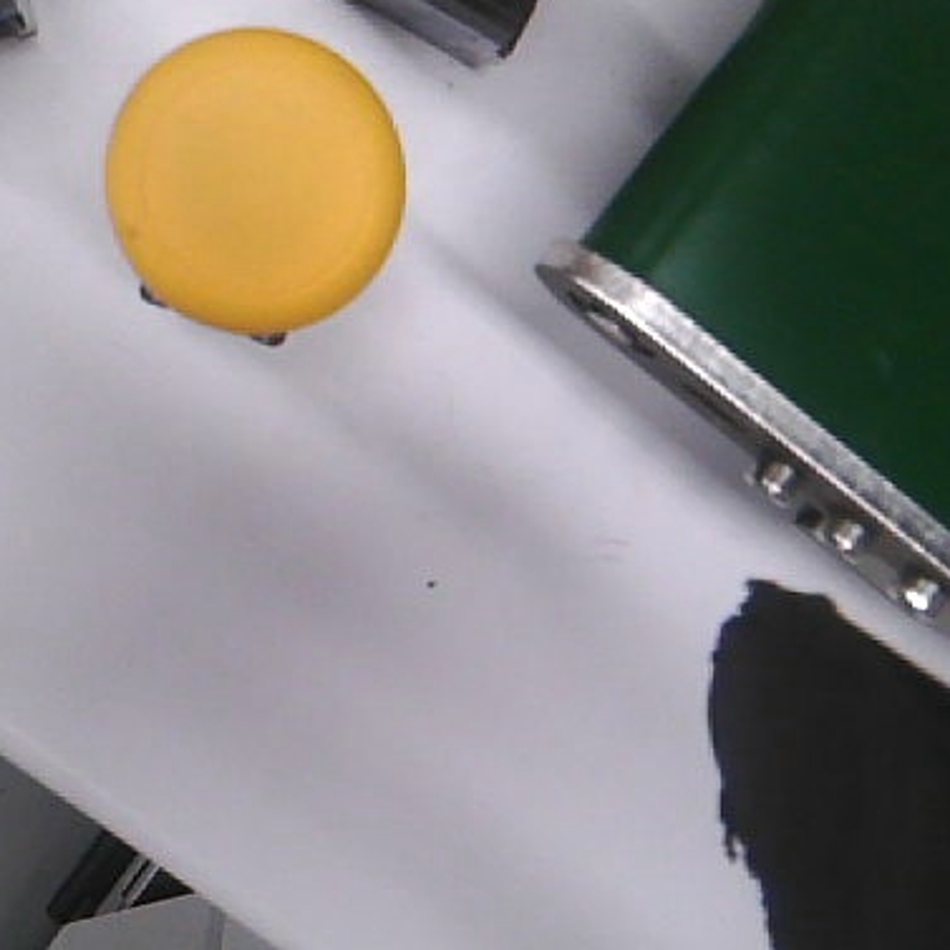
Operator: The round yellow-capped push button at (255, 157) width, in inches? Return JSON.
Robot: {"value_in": 1.5}
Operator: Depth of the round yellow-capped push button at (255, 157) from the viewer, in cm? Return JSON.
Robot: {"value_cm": 15.6}
